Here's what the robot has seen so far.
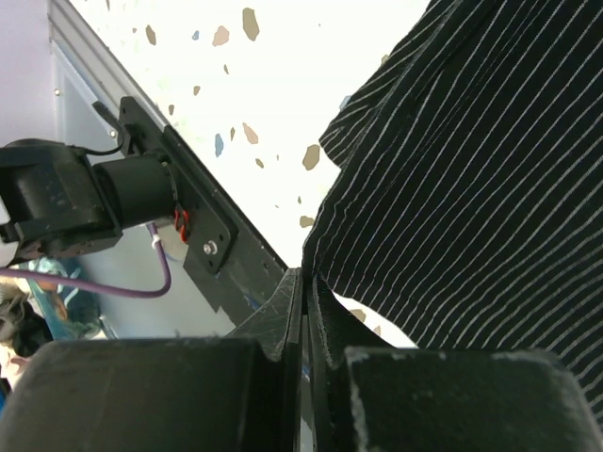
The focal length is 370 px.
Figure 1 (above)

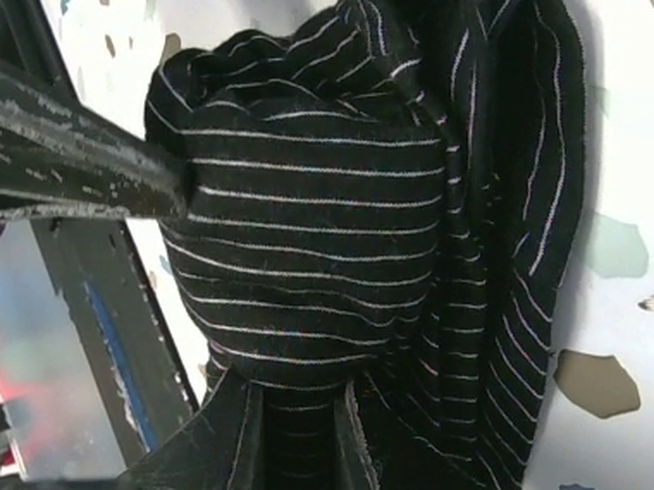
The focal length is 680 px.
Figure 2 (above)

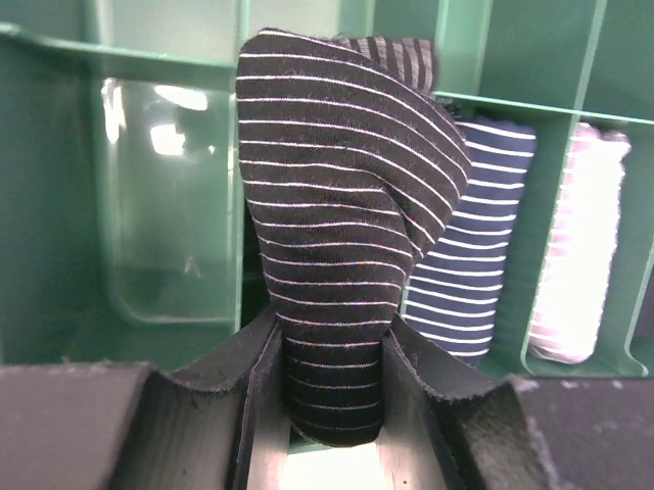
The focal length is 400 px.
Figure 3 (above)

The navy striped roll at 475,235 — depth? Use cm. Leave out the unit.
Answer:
14.9
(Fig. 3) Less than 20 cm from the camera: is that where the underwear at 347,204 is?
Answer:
yes
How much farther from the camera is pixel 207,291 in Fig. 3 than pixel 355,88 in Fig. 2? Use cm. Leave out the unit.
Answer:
6.4
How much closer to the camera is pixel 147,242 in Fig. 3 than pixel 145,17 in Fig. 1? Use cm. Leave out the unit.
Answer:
15.0
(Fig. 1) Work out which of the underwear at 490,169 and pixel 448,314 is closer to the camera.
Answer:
underwear at 490,169
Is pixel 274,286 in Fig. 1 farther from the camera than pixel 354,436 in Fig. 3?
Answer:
yes
